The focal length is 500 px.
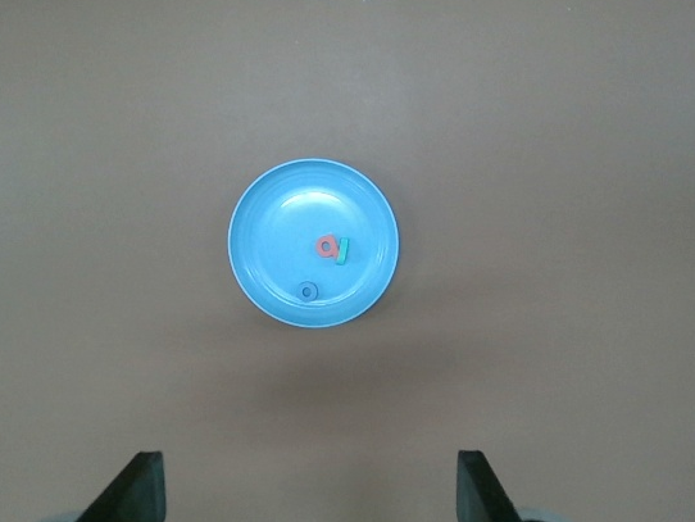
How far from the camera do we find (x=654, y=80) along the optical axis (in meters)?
0.577

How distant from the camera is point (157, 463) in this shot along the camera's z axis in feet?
0.481

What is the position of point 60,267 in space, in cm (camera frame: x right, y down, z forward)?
(-35.0, 0.8, 60.1)

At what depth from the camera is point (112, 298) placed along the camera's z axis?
0.607 meters

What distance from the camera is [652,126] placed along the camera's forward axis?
58.5cm

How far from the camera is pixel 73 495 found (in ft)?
2.123

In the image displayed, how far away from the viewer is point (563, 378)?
2.069 feet

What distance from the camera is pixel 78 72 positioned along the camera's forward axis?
56.7 cm

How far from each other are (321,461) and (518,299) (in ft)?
1.076

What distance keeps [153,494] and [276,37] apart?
0.532 metres

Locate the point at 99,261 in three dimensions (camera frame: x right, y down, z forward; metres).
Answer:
(-0.302, 0.000, 0.600)

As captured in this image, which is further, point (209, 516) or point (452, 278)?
point (209, 516)

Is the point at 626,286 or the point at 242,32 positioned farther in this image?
the point at 626,286

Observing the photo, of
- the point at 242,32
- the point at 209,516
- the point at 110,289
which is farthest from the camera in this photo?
the point at 209,516

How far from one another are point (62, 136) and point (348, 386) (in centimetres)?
45.5

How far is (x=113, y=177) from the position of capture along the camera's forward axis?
23.05 inches

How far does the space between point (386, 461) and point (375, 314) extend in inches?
7.82

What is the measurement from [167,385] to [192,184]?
0.256 metres

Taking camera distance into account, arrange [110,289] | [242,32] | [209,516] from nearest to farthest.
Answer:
1. [242,32]
2. [110,289]
3. [209,516]

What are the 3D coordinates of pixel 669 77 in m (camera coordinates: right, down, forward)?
(0.373, -0.212, 0.577)

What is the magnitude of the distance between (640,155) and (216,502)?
0.690m

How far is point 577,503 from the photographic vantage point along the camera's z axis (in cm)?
65.8
